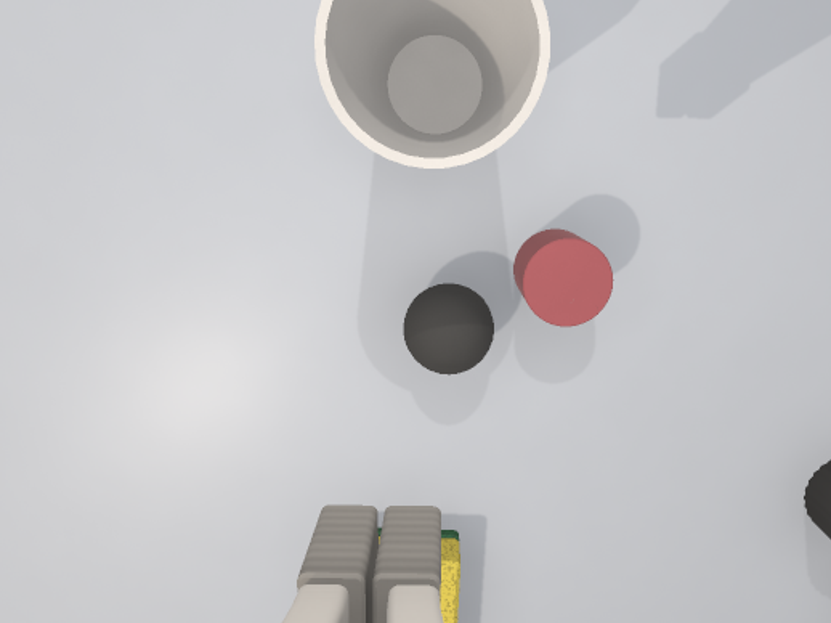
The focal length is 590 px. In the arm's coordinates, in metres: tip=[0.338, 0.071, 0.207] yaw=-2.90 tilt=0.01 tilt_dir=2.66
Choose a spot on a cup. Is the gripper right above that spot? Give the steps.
Cup: at (432, 44)
Spot straight below the gripper: (415, 323)
Error right in the image ≈ 0.006 m
Error up in the image ≈ 0.115 m
Image right, in the arm's axes = (cos(yaw), sin(yaw)) = (cos(-2.90), sin(-2.90)) = (-0.971, -0.239)
Image up, in the arm's axes = (-sin(yaw), cos(yaw)) = (0.239, -0.971)
Move = error right × image right + error up × image up = 0.006 × (-0.971, -0.239) + 0.115 × (0.239, -0.971) = (0.022, -0.113) m
Goal = tip + move = (0.338, 0.071) + (0.022, -0.113) = (0.360, -0.042) m
Distance to move = √(0.022² + (-0.113)²) = 0.115 m
Lined up (within 0.02 m)? 0.115 ≥ 0.02, so no
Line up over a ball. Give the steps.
Ball: at (448, 328)
Spot straight below the gripper: (415, 323)
Error right in the image ≈ 0.014 m
Error up in the image ≈ 0.000 m
Image right, in the arm's axes = (cos(yaw), sin(yaw)) = (cos(-2.90), sin(-2.90)) = (-0.971, -0.239)
Image up, in the arm's axes = (-sin(yaw), cos(yaw)) = (0.239, -0.971)
Move = error right × image right + error up × image up = 0.014 × (-0.971, -0.239) + 0.000 × (0.239, -0.971) = (-0.014, -0.003) m
Goal = tip + move = (0.338, 0.071) + (-0.014, -0.003) = (0.324, 0.068) m
Distance to move = √((-0.014)² + (-0.003)²) = 0.014 m
Already lined up (within 0.02 m)? 0.014 < 0.02, so yes
